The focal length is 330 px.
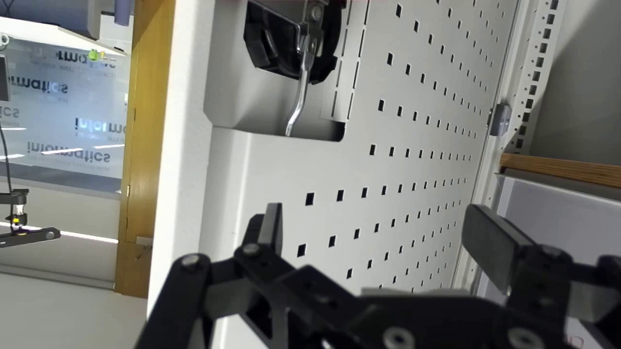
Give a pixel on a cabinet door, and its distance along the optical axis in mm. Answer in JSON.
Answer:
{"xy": [339, 165], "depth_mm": 262}

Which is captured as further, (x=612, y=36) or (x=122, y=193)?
(x=122, y=193)

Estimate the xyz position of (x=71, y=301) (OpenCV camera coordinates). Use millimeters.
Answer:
(-1990, 1088, 2829)

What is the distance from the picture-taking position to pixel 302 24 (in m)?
0.20

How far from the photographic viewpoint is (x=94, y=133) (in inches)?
117.55

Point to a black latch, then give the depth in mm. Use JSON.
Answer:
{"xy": [271, 45], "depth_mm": 188}

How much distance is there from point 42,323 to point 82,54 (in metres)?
2.23

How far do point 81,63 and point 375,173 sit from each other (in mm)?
3460

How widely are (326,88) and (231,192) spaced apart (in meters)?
0.11

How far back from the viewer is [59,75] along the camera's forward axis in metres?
2.94

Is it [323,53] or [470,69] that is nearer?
[323,53]

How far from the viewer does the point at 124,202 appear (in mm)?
2915

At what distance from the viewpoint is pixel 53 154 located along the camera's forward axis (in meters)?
3.02

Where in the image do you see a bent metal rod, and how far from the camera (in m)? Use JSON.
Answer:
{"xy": [302, 92], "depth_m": 0.208}

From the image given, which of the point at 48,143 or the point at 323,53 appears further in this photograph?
the point at 48,143

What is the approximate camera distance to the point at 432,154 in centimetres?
42.9

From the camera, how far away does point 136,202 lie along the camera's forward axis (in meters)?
2.91

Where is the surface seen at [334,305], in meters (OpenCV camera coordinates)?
(0.007, 0.034, 0.086)

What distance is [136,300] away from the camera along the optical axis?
9.826 ft

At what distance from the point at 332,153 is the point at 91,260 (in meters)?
3.57
